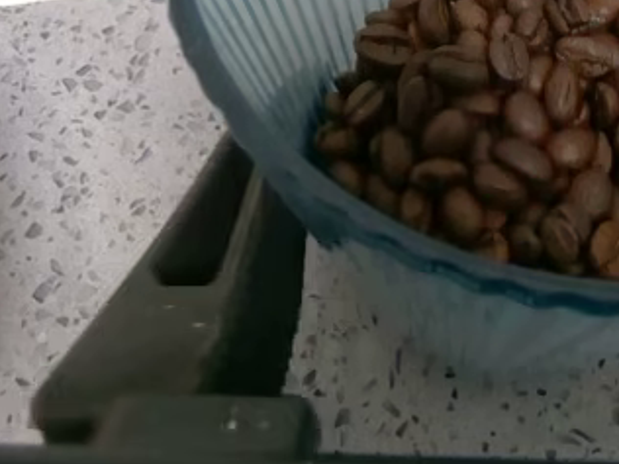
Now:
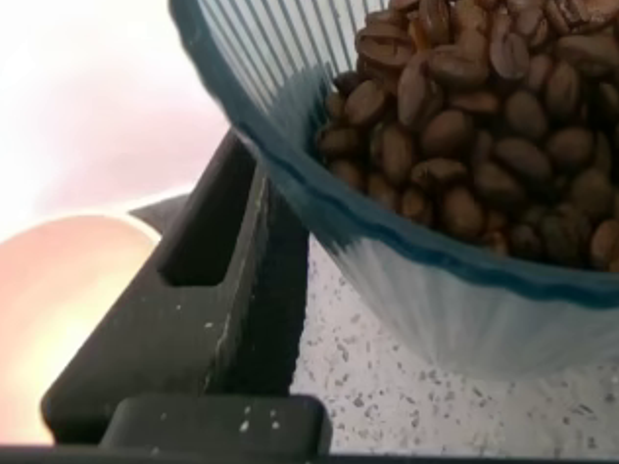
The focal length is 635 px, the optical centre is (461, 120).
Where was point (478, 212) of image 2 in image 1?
moved
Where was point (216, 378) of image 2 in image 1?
on the gripper
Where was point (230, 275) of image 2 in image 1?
on the gripper
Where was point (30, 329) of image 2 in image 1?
out of view
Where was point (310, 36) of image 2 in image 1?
moved
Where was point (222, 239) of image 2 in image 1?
on the gripper
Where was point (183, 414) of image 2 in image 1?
on the gripper
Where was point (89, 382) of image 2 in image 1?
on the gripper
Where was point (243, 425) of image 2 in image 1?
on the gripper
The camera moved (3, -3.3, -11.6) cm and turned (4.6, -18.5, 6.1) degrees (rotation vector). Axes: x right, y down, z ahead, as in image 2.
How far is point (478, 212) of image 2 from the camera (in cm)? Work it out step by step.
Same point in image 1: it moved, so can't triangulate
Estimated depth ≈ 10.2 cm
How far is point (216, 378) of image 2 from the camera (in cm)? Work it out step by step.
Same point in image 1: it moves with the camera, so can't triangulate
Estimated depth ≈ 6.9 cm
